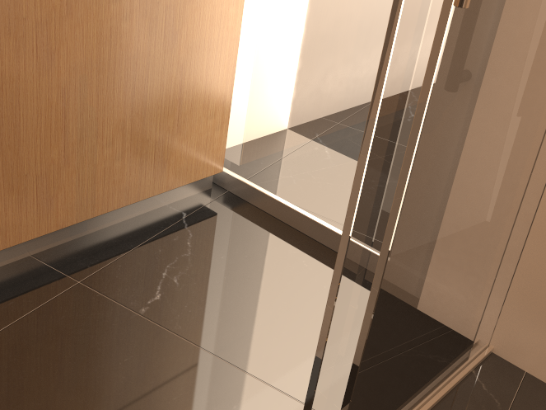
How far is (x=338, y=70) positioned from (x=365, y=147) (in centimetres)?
134

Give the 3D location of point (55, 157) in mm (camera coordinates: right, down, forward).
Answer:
(-702, -151, 2319)

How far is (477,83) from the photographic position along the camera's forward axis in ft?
4.75

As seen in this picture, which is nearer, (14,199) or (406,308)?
(406,308)

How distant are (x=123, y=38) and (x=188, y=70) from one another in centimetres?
34

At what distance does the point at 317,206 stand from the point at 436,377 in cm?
92

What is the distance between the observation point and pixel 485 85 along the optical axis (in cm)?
148

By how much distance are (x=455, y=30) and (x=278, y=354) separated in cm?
126

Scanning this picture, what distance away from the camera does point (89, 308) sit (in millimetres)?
2292

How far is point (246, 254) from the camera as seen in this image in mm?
2701

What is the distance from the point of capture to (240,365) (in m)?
2.17

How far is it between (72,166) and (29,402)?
0.81 meters

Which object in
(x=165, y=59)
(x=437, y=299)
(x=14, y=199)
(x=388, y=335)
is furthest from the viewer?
(x=165, y=59)

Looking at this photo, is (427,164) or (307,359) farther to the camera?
(307,359)

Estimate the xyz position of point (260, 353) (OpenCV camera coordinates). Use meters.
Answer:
(-0.04, 0.45, 2.23)

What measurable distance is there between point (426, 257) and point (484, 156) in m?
0.26

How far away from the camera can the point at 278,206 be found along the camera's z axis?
9.65 feet

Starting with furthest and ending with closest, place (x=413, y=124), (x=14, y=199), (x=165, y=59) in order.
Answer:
(x=165, y=59) > (x=14, y=199) > (x=413, y=124)

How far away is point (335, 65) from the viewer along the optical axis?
258 centimetres

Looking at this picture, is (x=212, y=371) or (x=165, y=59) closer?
(x=212, y=371)

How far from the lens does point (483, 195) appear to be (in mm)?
1748

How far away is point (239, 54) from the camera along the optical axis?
2.86 m

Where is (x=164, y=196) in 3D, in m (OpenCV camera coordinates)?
(-0.43, -0.03, 2.90)
